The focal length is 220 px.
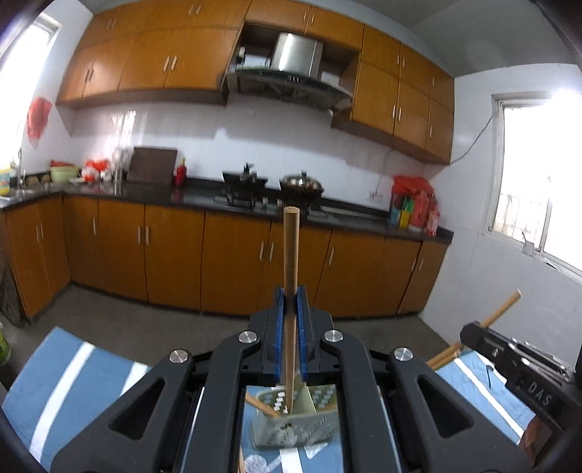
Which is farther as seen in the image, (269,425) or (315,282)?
(315,282)

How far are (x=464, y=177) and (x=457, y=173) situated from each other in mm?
105

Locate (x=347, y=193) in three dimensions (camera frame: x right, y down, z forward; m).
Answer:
(0.494, -0.367, 1.881)

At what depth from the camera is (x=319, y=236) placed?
133.5 centimetres

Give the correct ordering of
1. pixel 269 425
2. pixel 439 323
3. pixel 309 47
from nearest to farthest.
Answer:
pixel 269 425 → pixel 309 47 → pixel 439 323

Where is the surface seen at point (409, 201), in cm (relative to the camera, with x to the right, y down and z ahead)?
(107.7, -31.3, 180.3)

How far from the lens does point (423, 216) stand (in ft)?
5.465

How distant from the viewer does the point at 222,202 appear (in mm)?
1271

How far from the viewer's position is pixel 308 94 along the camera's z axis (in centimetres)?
135.1

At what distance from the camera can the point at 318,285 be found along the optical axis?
1.442 m

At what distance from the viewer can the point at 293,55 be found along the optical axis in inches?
47.19

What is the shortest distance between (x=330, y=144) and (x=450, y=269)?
148.5 centimetres

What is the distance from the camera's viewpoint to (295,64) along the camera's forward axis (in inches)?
48.29

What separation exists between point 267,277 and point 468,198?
1.712 metres

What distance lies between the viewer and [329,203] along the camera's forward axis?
1.861 meters

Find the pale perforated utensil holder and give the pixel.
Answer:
[295,429]

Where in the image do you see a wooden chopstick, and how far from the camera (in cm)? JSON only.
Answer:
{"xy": [291, 254], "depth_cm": 10.6}

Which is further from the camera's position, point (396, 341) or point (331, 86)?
point (396, 341)

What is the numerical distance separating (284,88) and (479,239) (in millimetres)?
1822
